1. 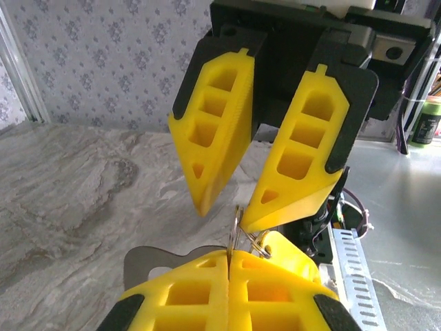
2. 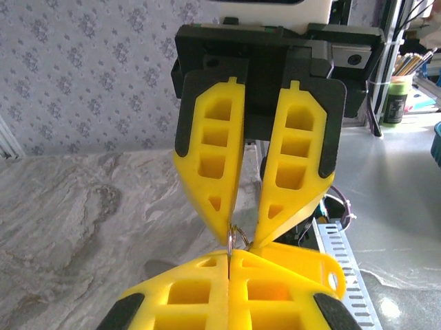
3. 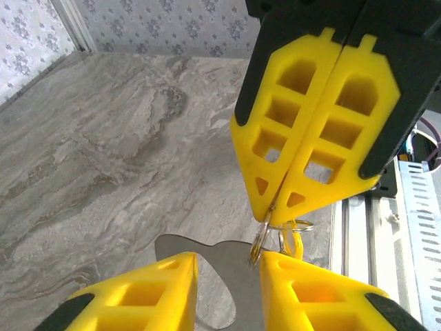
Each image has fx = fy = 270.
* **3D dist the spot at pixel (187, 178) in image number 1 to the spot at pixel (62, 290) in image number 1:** 35.6 cm
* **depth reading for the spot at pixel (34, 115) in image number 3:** 57.5 cm
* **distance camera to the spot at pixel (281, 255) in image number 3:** 8.5 cm
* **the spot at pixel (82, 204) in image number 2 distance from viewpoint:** 55.6 cm
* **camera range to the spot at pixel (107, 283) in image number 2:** 40.7 cm
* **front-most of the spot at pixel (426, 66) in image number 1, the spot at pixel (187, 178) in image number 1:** the spot at pixel (187, 178) in image number 1
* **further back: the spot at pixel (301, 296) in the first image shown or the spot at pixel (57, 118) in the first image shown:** the spot at pixel (57, 118) in the first image shown
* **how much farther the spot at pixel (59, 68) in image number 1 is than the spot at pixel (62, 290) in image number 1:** 39.0 cm
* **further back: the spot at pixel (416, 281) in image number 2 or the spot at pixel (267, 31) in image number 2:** the spot at pixel (416, 281) in image number 2
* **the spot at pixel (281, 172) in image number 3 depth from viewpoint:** 9.0 cm
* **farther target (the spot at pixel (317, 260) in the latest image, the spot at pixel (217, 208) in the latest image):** the spot at pixel (217, 208) in the latest image
